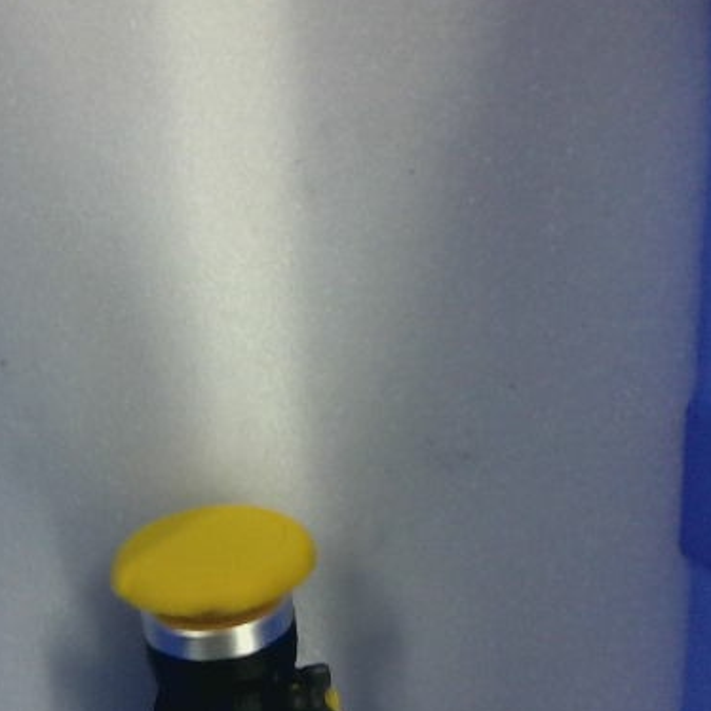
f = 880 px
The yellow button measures 39 millimetres across.
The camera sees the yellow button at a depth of 166 millimetres.
